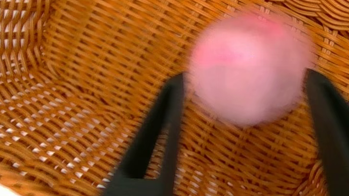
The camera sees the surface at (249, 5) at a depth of 20.7cm.
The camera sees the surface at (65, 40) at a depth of 24.9cm.
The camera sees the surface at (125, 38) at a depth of 23.6cm.
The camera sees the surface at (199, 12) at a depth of 21.7cm.
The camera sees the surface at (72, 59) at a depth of 24.9cm.
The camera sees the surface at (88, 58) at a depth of 24.6cm.
